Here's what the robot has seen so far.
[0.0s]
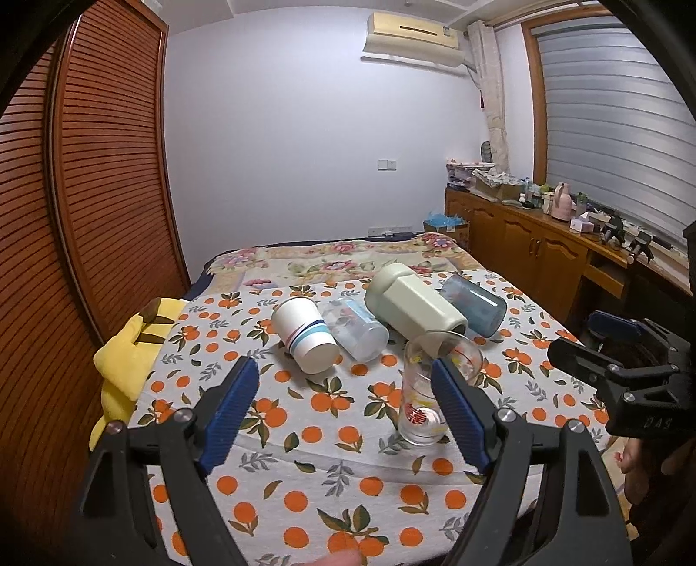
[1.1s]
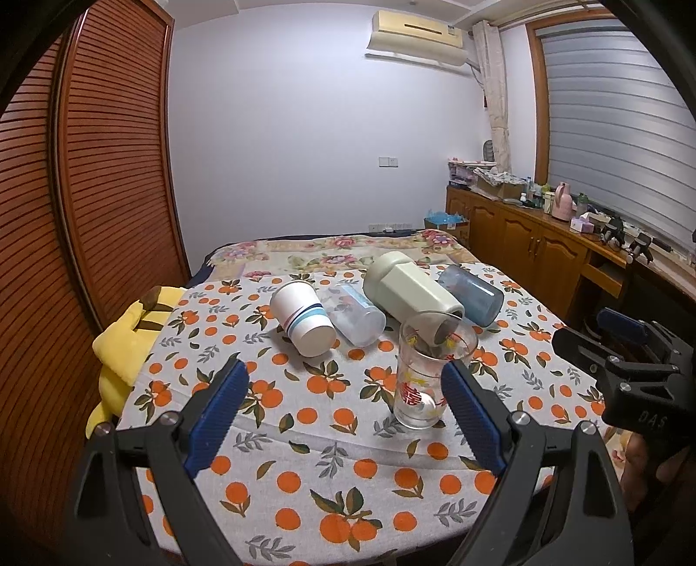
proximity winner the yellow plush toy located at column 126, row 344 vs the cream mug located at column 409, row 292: cream mug
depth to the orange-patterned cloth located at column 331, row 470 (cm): 19
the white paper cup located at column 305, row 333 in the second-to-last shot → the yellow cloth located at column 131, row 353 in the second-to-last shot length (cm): 43
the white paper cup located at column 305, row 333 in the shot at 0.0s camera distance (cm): 30
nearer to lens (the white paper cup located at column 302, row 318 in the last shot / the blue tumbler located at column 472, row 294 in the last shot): white paper cup
